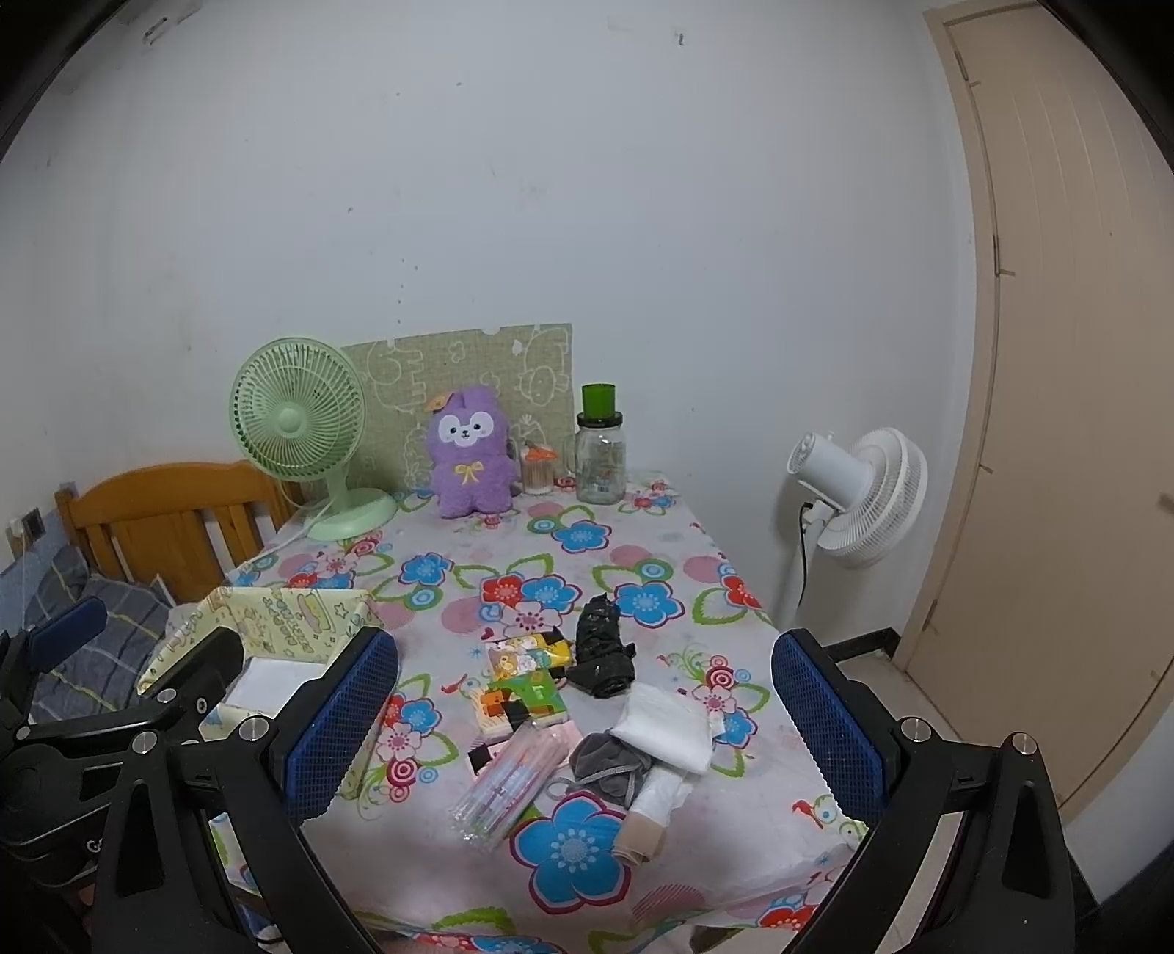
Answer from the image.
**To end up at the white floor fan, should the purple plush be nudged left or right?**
right

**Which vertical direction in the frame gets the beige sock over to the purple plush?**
up

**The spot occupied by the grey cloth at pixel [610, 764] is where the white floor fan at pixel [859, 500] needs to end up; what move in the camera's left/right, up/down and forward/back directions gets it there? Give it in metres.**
left: 0.489, down: 0.183, back: 0.450

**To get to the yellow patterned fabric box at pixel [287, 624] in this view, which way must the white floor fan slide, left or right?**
left

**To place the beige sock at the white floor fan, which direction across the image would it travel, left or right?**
right

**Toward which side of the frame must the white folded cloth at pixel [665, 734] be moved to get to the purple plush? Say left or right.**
left

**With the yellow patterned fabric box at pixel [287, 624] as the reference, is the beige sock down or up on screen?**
down

